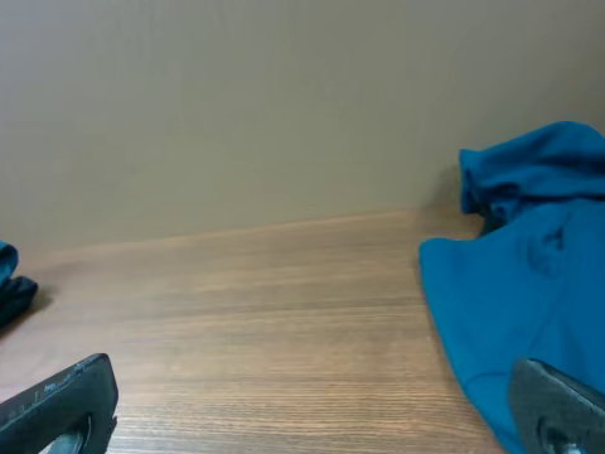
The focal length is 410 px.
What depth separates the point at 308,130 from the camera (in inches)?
22.95

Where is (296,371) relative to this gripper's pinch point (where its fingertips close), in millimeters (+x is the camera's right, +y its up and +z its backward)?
(-9, -93, -268)

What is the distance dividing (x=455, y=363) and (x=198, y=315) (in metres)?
0.291

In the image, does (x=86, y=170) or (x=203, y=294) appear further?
(x=86, y=170)

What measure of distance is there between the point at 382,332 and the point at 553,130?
311 mm

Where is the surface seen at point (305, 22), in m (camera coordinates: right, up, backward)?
(0.004, 0.258, -0.512)

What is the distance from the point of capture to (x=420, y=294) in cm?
42.1

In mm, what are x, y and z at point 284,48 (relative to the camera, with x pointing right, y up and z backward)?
(-23, 233, -533)

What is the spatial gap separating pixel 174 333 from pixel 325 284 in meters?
0.177

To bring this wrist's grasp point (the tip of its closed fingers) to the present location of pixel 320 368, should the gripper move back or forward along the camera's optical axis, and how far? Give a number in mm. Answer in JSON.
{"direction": "forward", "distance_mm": 263}

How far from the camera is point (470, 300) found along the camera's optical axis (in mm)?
375

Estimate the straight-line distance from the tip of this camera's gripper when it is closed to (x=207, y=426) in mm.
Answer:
278

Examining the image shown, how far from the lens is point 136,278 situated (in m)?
0.602

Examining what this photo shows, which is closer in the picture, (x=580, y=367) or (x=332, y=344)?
(x=580, y=367)

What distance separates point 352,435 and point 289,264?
273mm

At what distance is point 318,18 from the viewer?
1.662 ft

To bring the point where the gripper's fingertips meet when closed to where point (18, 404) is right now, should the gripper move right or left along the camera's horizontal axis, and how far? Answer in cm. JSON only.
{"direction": "left", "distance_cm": 5.1}

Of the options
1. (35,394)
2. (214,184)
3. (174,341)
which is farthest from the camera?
(214,184)

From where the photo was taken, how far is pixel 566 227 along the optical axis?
386 mm

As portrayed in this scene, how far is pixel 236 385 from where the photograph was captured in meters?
0.364

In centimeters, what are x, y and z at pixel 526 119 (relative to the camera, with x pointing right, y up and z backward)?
(29.4, 14.1, -52.0)

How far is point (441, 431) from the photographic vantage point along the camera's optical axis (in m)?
0.278

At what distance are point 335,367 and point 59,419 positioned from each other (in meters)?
0.302

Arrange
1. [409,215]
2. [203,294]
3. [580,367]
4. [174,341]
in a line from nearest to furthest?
1. [580,367]
2. [174,341]
3. [203,294]
4. [409,215]

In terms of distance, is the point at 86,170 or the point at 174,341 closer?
the point at 174,341

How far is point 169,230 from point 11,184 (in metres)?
0.288

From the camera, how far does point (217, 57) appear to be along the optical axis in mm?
554
